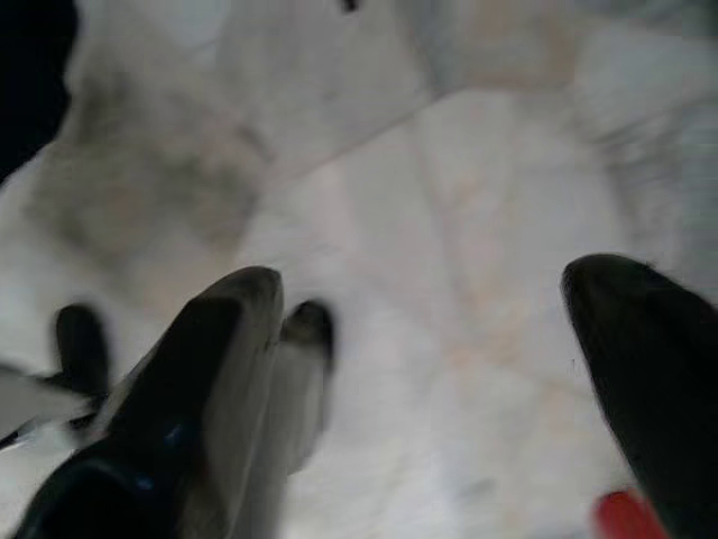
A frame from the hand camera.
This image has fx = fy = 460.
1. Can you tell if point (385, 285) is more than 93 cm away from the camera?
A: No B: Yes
A
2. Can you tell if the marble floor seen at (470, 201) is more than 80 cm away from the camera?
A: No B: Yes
A
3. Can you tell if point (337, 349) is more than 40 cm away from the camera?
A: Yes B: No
A
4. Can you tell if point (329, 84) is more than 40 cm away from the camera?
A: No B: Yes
B
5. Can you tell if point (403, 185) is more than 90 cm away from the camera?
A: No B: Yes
A
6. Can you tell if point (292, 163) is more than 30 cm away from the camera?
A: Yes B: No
A
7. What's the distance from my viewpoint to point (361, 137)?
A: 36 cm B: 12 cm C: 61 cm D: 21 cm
C
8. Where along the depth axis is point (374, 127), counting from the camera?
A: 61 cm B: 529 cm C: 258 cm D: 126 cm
A
